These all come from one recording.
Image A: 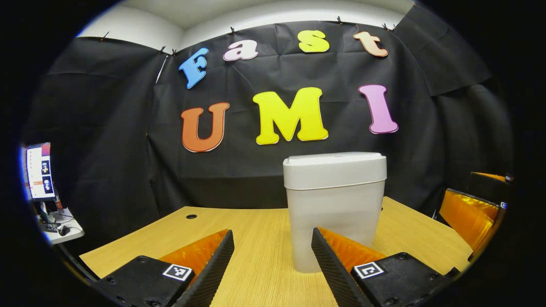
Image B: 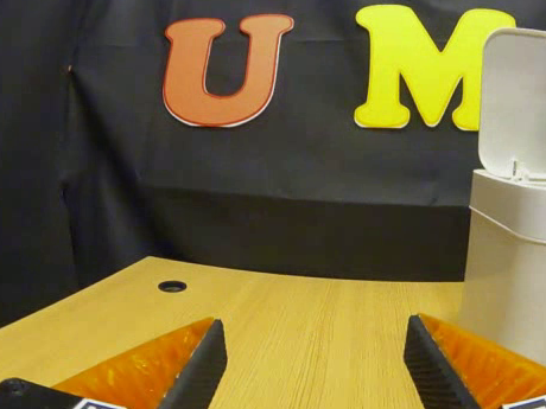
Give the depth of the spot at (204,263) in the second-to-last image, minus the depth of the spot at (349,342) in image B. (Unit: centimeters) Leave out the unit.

-39.8

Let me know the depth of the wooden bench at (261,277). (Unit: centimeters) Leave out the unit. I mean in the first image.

25.6

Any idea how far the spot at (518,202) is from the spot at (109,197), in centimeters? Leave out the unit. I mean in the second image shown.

78.1

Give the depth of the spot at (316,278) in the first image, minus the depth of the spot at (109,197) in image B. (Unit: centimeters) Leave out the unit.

-55.7

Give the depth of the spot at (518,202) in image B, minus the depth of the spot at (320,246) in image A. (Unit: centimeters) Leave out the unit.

12.0

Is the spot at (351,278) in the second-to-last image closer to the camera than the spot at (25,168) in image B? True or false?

True.

